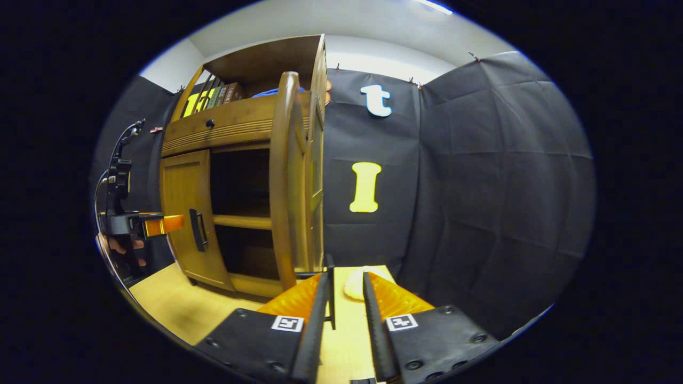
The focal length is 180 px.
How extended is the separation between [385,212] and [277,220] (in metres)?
1.009

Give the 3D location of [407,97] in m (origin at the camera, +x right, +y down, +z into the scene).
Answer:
(0.465, -0.799, 0.976)

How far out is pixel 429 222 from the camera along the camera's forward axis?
3.060ft

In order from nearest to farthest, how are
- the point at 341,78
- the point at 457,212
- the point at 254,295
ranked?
the point at 254,295 → the point at 457,212 → the point at 341,78

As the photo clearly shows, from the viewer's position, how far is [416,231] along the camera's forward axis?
1.046 metres

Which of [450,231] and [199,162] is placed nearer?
[199,162]

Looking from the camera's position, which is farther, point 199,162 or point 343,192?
point 343,192

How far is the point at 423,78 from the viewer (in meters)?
0.978

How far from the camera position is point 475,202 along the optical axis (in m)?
0.608

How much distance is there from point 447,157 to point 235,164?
1099mm

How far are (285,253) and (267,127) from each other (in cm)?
36.7

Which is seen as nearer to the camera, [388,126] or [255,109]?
[255,109]

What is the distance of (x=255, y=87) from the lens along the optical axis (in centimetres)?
65.1

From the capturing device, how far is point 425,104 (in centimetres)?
93.6

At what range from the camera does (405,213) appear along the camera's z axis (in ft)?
3.556

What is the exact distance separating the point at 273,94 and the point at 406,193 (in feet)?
3.197

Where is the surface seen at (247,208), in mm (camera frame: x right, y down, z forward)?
(-359, 55, 575)

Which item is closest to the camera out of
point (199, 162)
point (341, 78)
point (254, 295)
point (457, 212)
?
point (199, 162)

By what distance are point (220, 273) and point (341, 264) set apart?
2.681 feet

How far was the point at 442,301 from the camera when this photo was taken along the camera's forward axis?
68.9 cm

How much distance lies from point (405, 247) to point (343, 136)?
95.0 centimetres

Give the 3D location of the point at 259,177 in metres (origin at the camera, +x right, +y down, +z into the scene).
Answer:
(-0.391, -0.100, 0.732)

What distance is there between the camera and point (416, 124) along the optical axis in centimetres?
100.8
